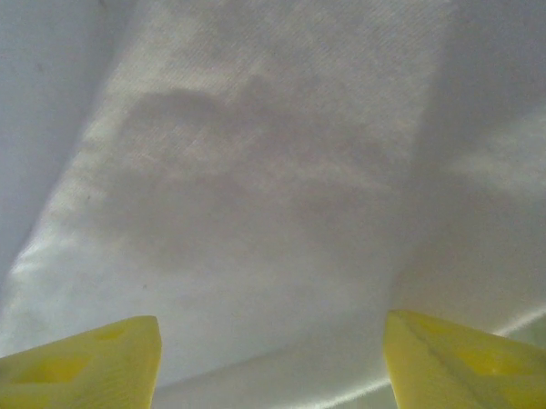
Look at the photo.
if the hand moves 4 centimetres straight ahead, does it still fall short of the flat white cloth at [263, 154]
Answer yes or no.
No.

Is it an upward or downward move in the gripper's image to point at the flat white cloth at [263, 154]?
In this camera frame, the fingers aim at the flat white cloth at [263, 154] once they move up.

